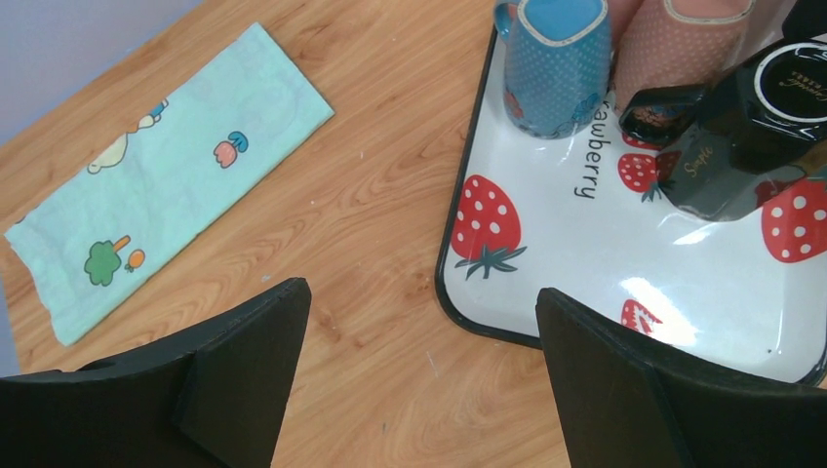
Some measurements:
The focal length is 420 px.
Distance from the end of the fingers to the blue mug seen at <555, 31>, please. 21 centimeters
Is the target, the tray seen at <679, 275>, left or right of where the fingers are? right
Where does the black mug seen at <742, 124> sit, left or right, with respect to the gripper? right
Please estimate how far the black mug seen at <742, 124> lies ahead of the gripper tips along its pointing axis. 11 centimeters
